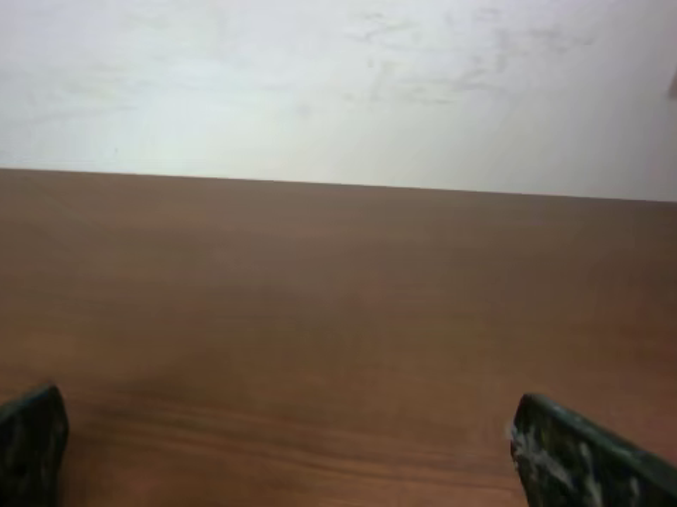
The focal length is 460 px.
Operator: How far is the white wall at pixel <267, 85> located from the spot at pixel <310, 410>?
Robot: I'd say 16.5 inches.
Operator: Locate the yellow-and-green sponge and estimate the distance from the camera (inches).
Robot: No yellow-and-green sponge in view, so I can't say.
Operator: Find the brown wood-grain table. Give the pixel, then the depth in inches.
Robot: <296, 282>, 16.8 inches
